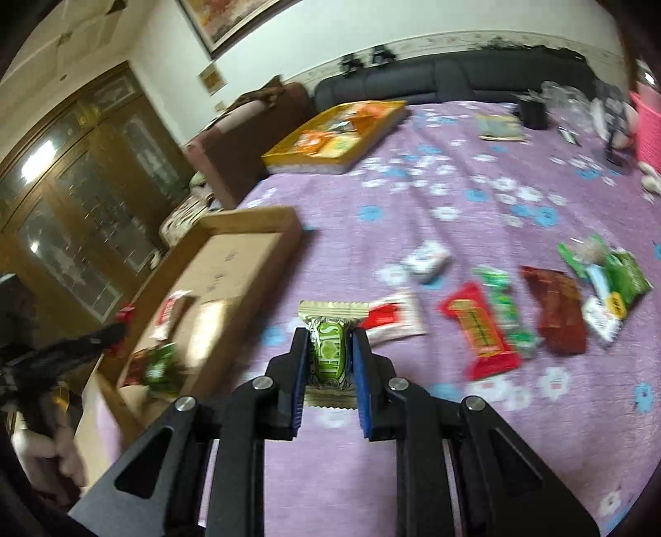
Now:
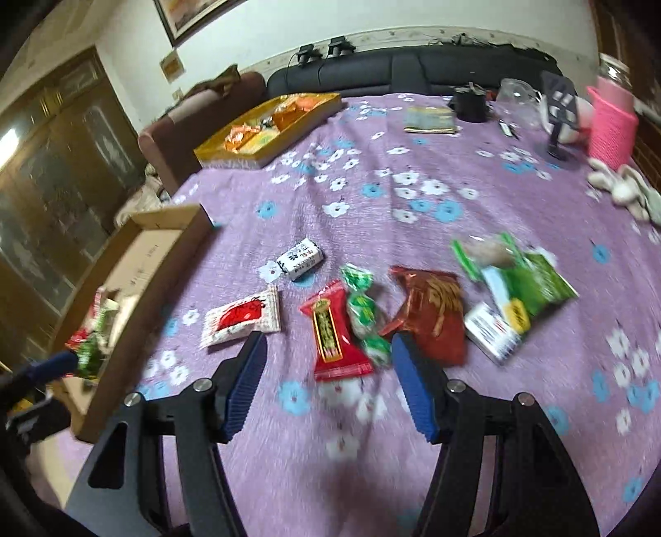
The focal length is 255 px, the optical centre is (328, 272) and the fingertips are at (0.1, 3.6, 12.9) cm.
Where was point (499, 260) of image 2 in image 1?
[598, 259]
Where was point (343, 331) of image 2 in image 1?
[493, 328]
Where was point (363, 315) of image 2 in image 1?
[508, 312]
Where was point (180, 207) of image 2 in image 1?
[268, 210]
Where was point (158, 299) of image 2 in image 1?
[254, 306]
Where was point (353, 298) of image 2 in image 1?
[493, 297]
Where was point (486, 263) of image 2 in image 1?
[588, 262]
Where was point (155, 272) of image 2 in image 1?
[255, 275]
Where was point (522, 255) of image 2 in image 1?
[612, 255]
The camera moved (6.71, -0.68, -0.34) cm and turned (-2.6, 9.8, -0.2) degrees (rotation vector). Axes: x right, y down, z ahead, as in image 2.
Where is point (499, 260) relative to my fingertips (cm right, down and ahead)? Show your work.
Same point in image 1: (598, 259)
Lens distortion: too large to triangulate
Depth by eye: about 14.0 cm
Right of the camera: about 11.3 cm
Down from the camera: about -0.8 cm
From the fingertips = (right, down, depth) - fingertips = (11.3, -0.8, 14.0) - (0.1, 3.6, 12.9) = (11.2, -4.4, 1.1) cm
Between the fingers? no
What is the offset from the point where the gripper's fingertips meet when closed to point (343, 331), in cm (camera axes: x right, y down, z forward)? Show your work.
Same point in image 1: (493, 328)
Lens distortion: too large to triangulate
Depth by eye: about 14.6 cm
Right of the camera = (x - centre x) * depth / focal length = (343 - 328) * 14.6 / 255 = 0.9 cm
Down from the camera = (y - centre y) * depth / focal length = (331 - 272) * 14.6 / 255 = 3.4 cm
From the fingertips = (right, down, depth) - fingertips = (0.9, 3.4, 14.6) - (0.1, 3.6, 12.9) = (0.8, -0.2, 1.7) cm
Between the fingers? no
